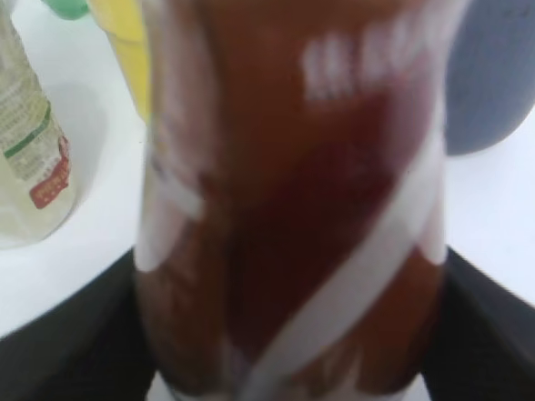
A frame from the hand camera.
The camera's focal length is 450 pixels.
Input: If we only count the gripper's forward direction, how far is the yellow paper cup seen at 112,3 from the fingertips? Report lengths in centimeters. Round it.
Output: ~7 centimeters.
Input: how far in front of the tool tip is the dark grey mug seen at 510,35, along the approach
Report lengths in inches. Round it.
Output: ~2 inches.
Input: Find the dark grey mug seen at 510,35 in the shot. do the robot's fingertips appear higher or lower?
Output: Lower.
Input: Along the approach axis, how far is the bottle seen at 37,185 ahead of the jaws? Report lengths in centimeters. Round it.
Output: ~4 centimeters.
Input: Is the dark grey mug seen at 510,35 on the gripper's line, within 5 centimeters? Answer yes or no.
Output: No.
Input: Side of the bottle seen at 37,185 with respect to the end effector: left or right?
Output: Left.
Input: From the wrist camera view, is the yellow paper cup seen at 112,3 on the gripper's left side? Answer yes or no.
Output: Yes.
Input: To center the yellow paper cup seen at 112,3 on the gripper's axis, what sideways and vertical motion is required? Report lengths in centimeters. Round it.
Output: 6 centimeters left and 6 centimeters up.
